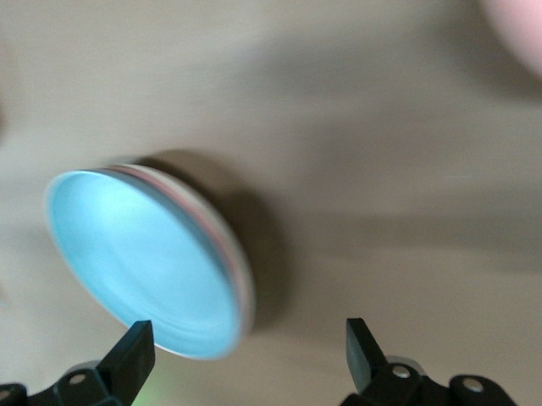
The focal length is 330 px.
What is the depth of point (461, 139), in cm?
17.3
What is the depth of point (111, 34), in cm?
25.0
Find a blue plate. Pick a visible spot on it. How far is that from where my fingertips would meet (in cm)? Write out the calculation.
Where the fingertips would meet: pixel (251, 323), depth ≈ 16.4 cm
Blue plate: pixel (139, 263), depth ≈ 31.9 cm
Ahead = object depth - fingertip depth = 31.9 - 16.4 = 15.5 cm
Right of the fingertips ≈ -12.0 cm
Down from the fingertips ≈ -0.2 cm
Total distance = √(ahead² + right² + down²) = √(15.5² + (-12.0)² + (-0.2)²) = 19.6 cm
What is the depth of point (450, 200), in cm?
19.1
